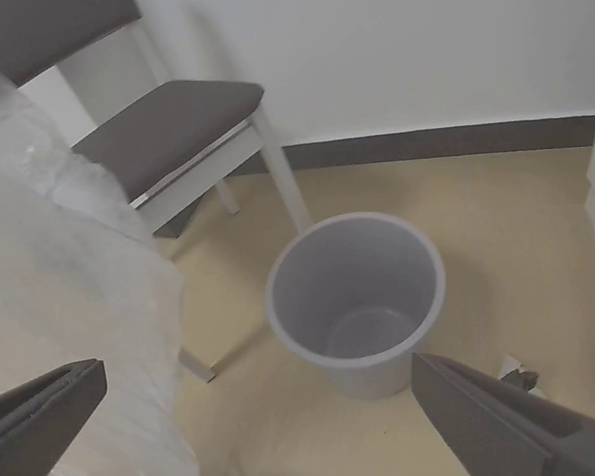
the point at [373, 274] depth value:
56.3 cm.
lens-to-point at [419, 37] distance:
63.5 cm.
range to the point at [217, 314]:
75.1 cm.
